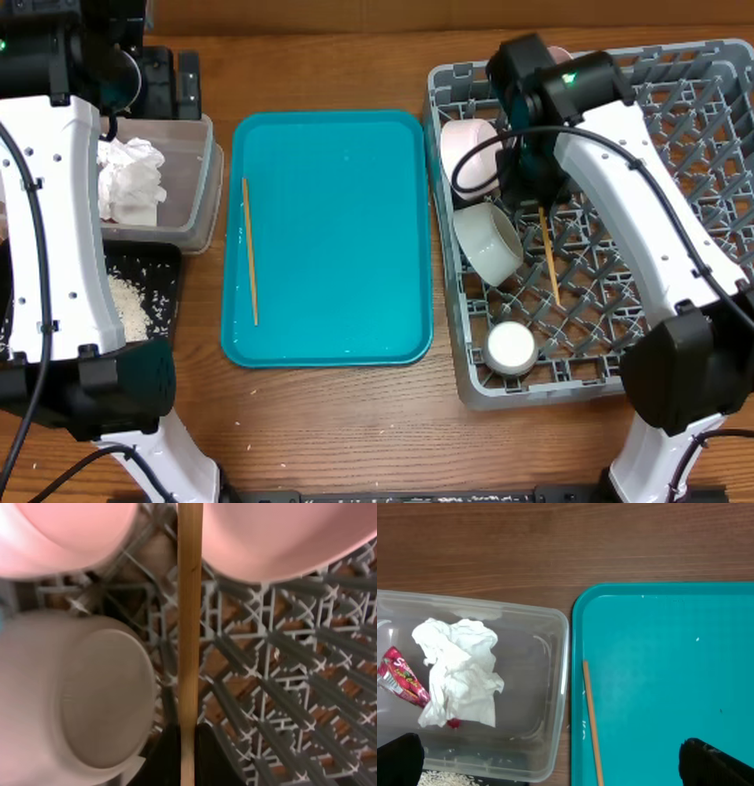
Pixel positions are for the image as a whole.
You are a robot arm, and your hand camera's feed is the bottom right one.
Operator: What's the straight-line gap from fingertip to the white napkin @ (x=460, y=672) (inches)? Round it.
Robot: Distance from the fingertips to the white napkin @ (x=460, y=672): 10 inches.
